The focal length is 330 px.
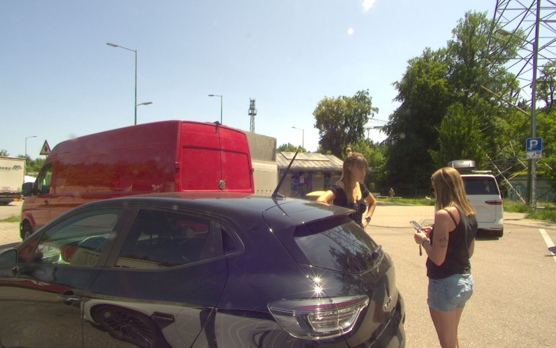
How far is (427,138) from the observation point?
6036 centimetres

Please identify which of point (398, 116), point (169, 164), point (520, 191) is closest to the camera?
point (169, 164)

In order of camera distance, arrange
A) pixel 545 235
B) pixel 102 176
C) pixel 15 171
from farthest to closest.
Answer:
pixel 15 171, pixel 545 235, pixel 102 176

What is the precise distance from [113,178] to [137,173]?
767mm

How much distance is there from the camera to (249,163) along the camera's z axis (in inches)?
244

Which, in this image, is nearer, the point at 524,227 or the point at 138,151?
the point at 138,151

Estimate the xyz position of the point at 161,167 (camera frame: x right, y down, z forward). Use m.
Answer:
(-1.78, -0.10, 5.07)

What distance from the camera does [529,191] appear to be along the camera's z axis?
100.0 ft

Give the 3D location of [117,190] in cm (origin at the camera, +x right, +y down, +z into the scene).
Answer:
(-272, 27, 566)

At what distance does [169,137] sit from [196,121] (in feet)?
1.62

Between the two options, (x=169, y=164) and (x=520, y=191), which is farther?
(x=520, y=191)

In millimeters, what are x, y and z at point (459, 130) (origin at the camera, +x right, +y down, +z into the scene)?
(16857, -3903, 31249)

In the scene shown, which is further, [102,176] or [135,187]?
[102,176]

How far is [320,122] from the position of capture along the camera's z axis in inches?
2548

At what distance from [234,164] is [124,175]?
5.99ft

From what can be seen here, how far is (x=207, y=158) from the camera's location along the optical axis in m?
5.32

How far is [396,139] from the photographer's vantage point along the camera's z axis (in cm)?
5550

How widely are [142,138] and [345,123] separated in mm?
63160

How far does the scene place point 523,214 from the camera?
1811 cm

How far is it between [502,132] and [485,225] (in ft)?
183

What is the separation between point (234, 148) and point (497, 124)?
53.5m

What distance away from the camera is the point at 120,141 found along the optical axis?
5825mm

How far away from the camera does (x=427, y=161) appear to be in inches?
1997
